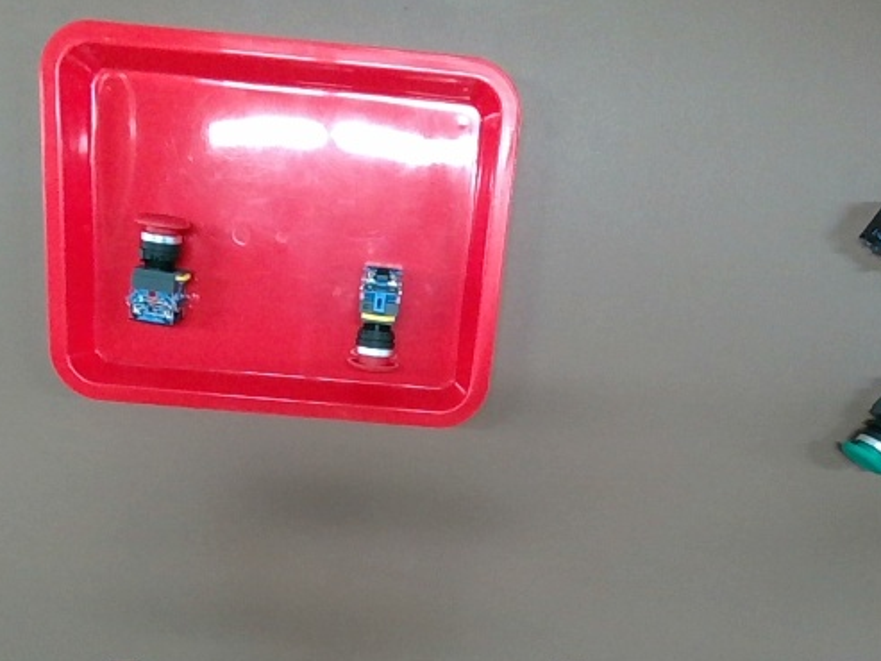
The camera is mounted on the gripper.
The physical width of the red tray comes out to thirty-three centimetres.
